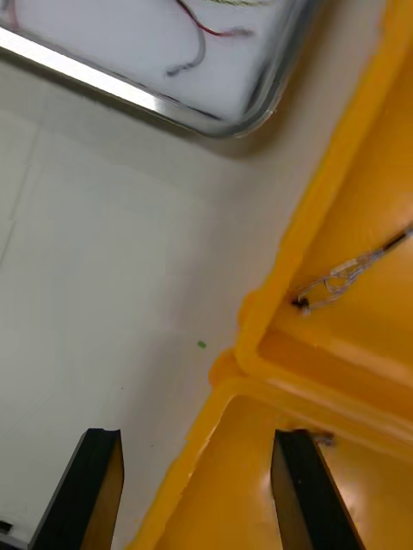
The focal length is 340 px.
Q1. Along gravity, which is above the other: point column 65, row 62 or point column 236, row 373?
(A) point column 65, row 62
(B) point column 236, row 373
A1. (B) point column 236, row 373

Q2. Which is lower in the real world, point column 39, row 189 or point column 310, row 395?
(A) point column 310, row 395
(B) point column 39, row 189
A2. (B) point column 39, row 189

